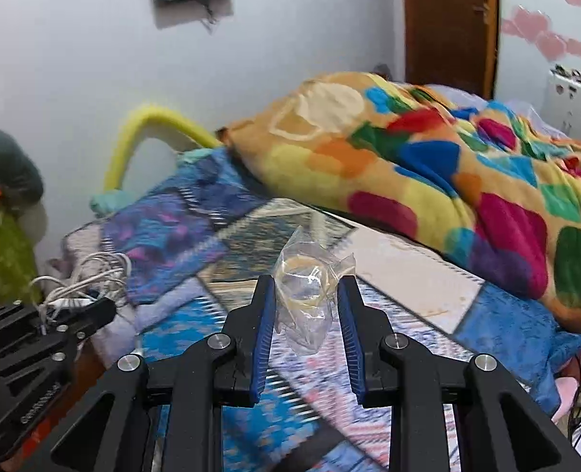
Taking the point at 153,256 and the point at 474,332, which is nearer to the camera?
the point at 474,332

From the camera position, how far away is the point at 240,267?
1.486 ft

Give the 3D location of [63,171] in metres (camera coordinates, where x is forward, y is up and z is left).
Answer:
(0.893, 0.230, 0.897)

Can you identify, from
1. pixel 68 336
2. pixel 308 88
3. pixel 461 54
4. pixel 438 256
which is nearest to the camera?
pixel 68 336

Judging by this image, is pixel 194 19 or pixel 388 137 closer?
pixel 388 137

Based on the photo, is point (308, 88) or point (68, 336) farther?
point (308, 88)

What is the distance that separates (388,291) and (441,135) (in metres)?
0.359

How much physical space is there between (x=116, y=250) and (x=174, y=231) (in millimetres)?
114

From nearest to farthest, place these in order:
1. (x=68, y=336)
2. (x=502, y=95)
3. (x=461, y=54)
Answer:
(x=68, y=336), (x=502, y=95), (x=461, y=54)

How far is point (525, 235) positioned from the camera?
0.354 m

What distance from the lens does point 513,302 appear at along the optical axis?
317mm

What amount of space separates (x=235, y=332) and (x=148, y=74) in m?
1.276

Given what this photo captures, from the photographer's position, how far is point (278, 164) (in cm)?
62.8

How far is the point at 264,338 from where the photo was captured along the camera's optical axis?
0.298 feet

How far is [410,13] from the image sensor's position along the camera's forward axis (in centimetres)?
194.9

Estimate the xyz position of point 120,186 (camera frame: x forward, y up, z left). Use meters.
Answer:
(1.107, 0.198, 0.729)

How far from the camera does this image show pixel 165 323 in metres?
0.385

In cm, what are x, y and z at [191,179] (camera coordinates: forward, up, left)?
(67.5, 13.3, 23.8)

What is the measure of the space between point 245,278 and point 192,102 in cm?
109.8

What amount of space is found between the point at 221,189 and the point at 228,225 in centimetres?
13.2

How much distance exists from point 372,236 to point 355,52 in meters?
2.032

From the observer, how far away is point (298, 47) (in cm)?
151.0

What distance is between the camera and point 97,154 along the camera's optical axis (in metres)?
0.982
